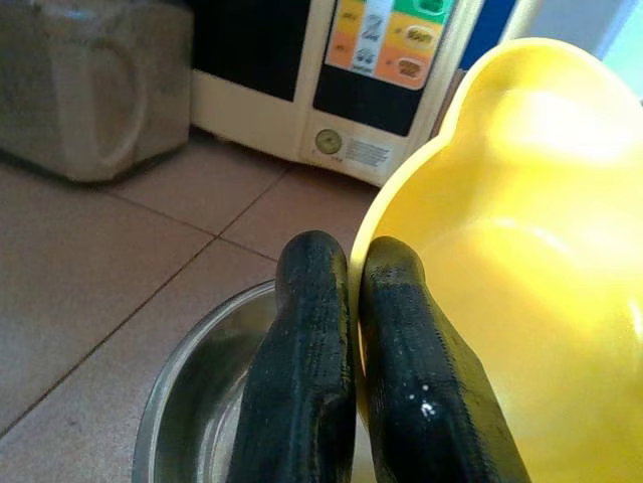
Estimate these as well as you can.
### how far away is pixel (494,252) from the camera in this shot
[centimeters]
Approximately 14.8 centimeters.

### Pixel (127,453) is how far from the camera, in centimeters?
Approximately 14.5 centimeters.

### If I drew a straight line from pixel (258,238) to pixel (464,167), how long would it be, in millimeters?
Approximately 159 millimeters.

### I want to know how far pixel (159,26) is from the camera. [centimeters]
Approximately 23.8 centimeters.

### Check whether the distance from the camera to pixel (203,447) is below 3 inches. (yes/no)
No.

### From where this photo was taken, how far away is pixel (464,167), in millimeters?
Approximately 135 millimeters.

